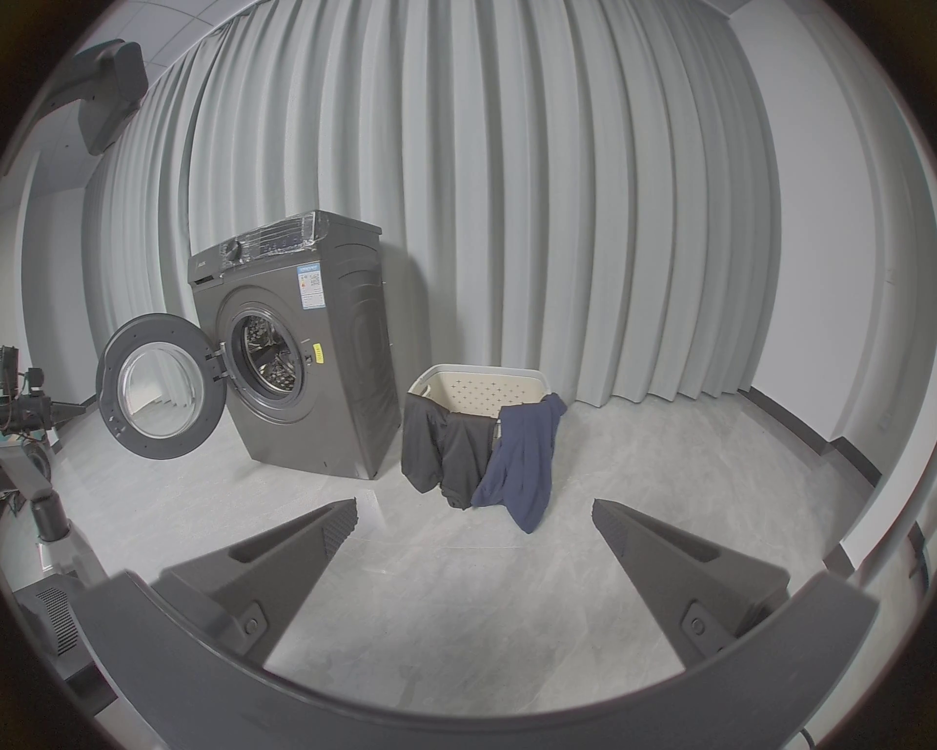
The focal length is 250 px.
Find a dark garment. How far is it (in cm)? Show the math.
Pixel: (447, 446)
Opposite edges: (402, 441), (486, 467)
Size in the image = √((486 - 402)² + (467 - 441)²) = 88 px
Real size ≈ 23.5 cm
Depth = focal length × real size / size in the image = 250 × 23.5 / 88 = 66.8 cm
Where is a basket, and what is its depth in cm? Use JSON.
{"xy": [470, 389], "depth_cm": 87.3}
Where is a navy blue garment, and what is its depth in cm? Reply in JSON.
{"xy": [519, 477], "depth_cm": 60.5}
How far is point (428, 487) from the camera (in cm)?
63.7
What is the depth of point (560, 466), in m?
0.876
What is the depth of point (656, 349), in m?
1.076
